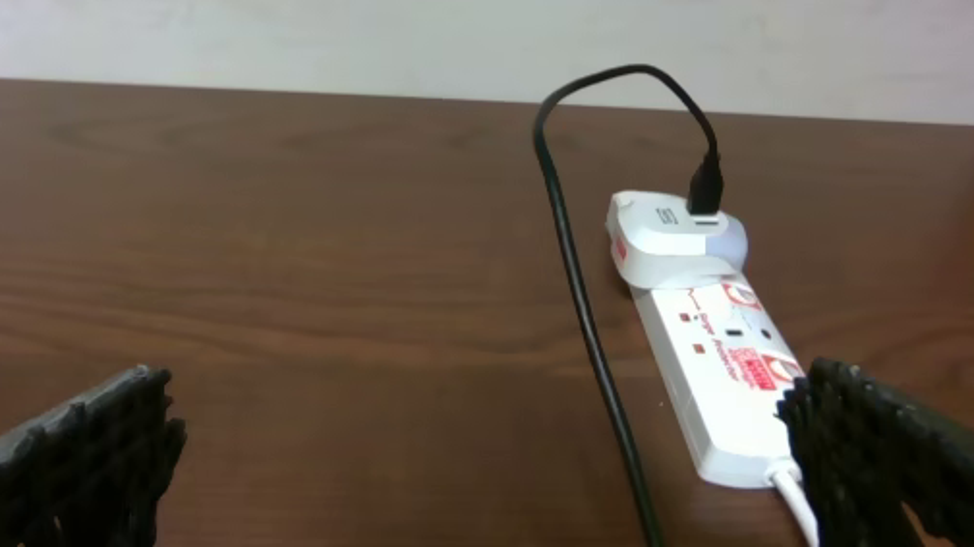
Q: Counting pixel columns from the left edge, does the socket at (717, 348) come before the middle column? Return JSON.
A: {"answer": "no"}
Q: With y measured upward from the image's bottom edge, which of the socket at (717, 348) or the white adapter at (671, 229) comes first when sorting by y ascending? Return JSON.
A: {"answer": "the socket"}
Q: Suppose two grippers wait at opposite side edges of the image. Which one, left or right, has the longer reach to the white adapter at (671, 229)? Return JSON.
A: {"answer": "left"}
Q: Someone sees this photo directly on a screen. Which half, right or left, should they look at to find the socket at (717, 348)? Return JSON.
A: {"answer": "right"}
